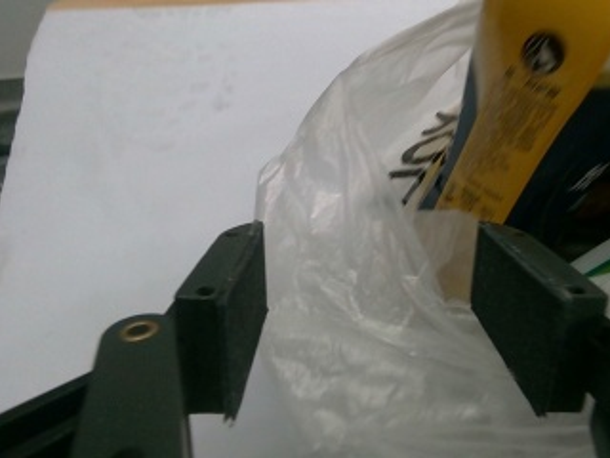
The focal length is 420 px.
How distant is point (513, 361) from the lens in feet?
0.268

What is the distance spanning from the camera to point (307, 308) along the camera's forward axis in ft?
0.553

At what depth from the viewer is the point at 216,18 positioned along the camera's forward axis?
37.8 centimetres

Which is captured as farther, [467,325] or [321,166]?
[321,166]

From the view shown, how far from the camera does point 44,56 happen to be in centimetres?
31.2

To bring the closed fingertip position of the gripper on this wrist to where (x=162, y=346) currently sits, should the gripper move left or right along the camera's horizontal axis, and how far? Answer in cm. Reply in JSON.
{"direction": "left", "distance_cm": 3.7}

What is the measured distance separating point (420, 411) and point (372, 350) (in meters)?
0.029

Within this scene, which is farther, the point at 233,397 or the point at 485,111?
the point at 485,111

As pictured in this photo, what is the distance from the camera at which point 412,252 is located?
0.174 metres

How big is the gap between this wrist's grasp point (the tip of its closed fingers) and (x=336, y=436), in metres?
0.055

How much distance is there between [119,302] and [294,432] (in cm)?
9.1

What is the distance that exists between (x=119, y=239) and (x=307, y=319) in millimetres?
98

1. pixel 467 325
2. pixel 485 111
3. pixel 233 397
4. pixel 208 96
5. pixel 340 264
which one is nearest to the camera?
pixel 233 397

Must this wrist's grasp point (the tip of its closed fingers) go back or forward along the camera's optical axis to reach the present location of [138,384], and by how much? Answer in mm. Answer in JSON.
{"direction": "back", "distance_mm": 58}

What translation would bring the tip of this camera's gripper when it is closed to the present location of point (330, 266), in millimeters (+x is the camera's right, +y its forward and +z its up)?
(-5, 68, -9)

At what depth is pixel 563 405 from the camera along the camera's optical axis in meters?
0.070

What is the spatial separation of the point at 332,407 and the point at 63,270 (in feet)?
0.427

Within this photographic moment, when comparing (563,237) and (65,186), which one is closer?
(563,237)

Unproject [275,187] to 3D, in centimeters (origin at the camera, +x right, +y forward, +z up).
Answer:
(-1.5, 21.7, 2.1)

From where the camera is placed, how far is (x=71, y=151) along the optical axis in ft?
0.788

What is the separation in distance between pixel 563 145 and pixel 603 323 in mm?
64

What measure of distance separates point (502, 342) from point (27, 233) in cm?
20.5

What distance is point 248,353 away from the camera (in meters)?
0.087

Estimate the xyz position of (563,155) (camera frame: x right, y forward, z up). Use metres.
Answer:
(0.073, 0.113, 0.021)

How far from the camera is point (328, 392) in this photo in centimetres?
13.7

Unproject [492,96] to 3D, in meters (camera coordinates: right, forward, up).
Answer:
(0.056, 0.120, 0.040)

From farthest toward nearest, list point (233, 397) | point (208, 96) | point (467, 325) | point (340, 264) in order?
point (208, 96) > point (340, 264) > point (467, 325) > point (233, 397)
